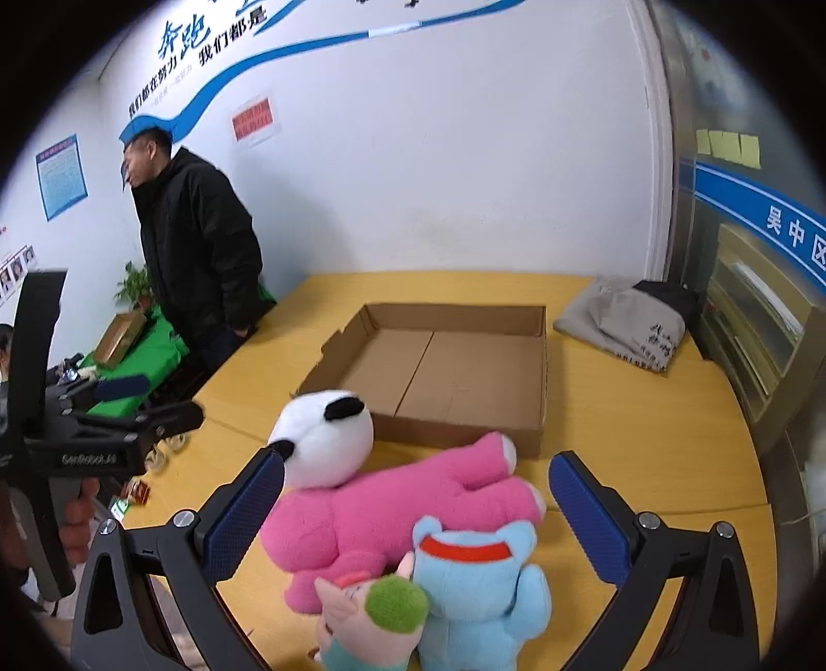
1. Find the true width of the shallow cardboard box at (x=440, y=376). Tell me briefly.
I'd put it at 47.6 centimeters.
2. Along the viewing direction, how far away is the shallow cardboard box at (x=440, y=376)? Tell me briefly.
Depth: 65.8 centimeters.
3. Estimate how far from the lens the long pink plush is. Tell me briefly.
Somewhere near 32.4 centimeters.
